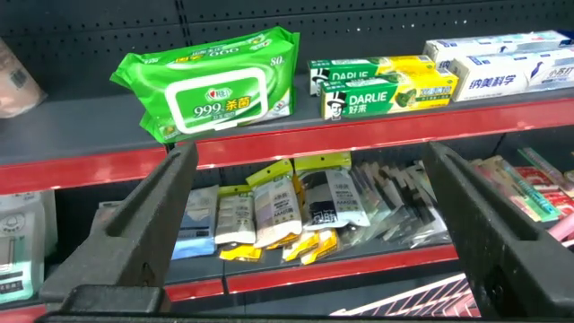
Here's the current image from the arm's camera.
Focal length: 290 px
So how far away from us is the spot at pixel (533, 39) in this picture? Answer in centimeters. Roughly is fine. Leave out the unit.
47
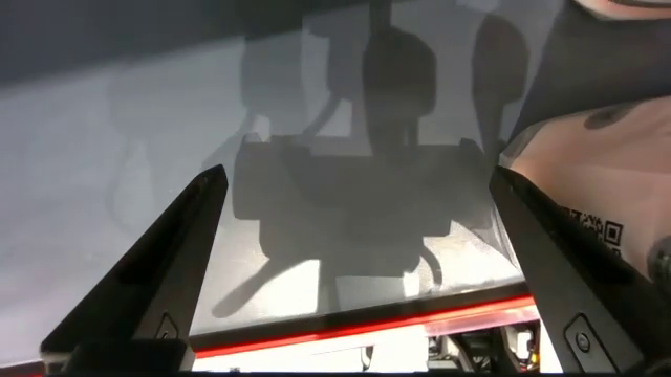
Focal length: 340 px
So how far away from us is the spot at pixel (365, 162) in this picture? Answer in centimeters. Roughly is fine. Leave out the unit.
16
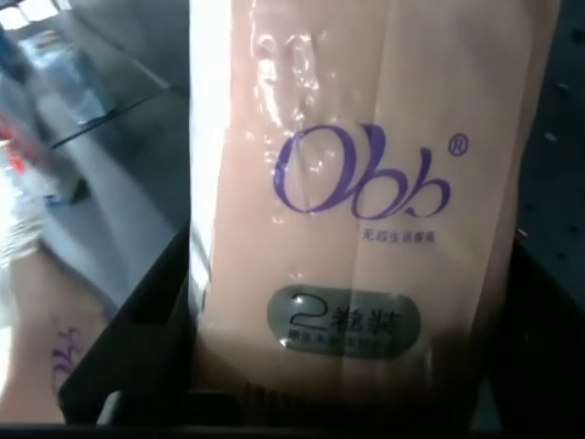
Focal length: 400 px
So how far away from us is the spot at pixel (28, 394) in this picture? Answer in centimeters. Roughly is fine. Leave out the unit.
14
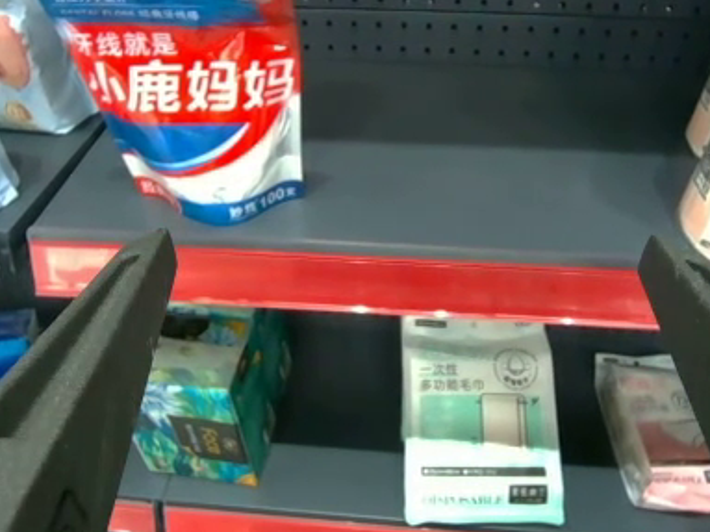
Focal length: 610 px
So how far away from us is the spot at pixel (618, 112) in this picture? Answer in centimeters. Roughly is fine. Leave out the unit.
54
